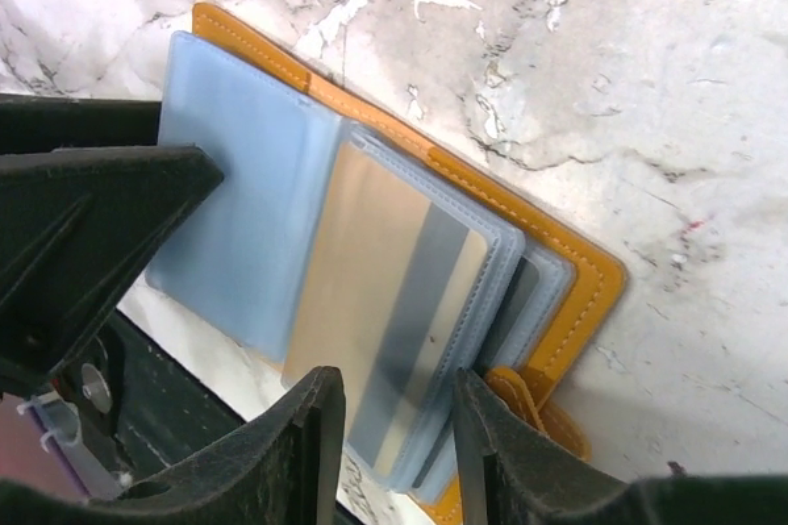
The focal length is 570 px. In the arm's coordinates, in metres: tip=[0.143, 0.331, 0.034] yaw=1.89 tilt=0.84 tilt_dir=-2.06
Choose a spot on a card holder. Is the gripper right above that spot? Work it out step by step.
Card holder: pixel (229, 265)
Spot straight below the gripper: (414, 371)
Gap right in the image ≈ -0.077 m
Gap up in the image ≈ 0.020 m
Image right, in the arm's axes = (cos(yaw), sin(yaw)) = (cos(1.89), sin(1.89)) = (-0.314, 0.949)
Image up, in the arm's axes = (-sin(yaw), cos(yaw)) = (-0.949, -0.314)
Move = gap right * image right + gap up * image up = -0.077 * (-0.314, 0.949) + 0.020 * (-0.949, -0.314) = (0.005, -0.079) m
New position = tip + move = (0.143, 0.331) + (0.005, -0.079) = (0.148, 0.252) m
Length of the move = sqrt(0.005^2 + (-0.079)^2) = 0.079 m
Lined up (within 0.02 m)? 0.079 >= 0.02, so no
